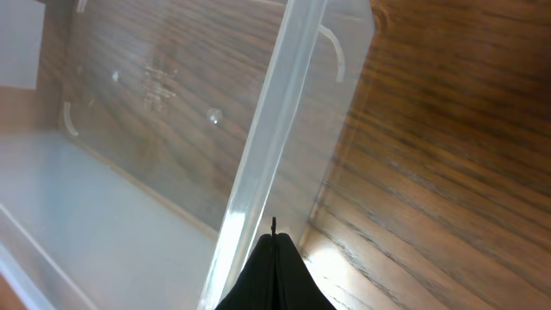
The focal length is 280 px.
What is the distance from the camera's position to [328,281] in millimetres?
162

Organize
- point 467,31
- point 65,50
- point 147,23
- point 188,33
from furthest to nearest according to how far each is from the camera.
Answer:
point 65,50
point 147,23
point 188,33
point 467,31

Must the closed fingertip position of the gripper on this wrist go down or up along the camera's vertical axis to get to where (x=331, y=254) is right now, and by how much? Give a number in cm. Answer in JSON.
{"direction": "down", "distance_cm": 2.3}

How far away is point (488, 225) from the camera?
12.4 cm

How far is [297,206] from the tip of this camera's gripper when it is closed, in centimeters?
7.9

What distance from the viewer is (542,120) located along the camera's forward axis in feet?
0.37

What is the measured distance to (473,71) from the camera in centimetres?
12.4

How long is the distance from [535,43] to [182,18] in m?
0.21

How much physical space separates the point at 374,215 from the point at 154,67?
0.20 m

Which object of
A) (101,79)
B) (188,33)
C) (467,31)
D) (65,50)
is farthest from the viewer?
(65,50)

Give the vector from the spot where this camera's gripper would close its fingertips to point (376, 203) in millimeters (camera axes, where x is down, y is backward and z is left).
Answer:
(-9, -52, -55)

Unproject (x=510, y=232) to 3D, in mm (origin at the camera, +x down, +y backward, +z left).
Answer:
(34, -121, -103)

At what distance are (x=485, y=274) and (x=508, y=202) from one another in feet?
0.11

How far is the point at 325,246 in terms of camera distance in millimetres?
162

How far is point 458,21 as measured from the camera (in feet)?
0.41

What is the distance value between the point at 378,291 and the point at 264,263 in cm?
10.6

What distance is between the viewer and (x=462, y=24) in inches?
4.91

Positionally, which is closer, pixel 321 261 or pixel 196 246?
pixel 321 261

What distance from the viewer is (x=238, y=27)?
7.20 inches

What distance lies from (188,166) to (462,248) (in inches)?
6.96

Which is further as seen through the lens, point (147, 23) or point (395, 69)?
point (147, 23)

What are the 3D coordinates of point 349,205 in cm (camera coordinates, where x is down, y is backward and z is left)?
(2.8, -15.4, -4.2)

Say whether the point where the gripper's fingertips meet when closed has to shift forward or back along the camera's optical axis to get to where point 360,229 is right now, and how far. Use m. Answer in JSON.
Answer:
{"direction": "forward", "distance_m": 0.057}

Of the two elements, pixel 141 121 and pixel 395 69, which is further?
pixel 141 121

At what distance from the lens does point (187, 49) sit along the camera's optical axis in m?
0.21

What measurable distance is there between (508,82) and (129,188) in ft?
0.89

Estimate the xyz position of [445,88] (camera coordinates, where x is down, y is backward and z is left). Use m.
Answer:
(-0.030, -0.129, -0.080)
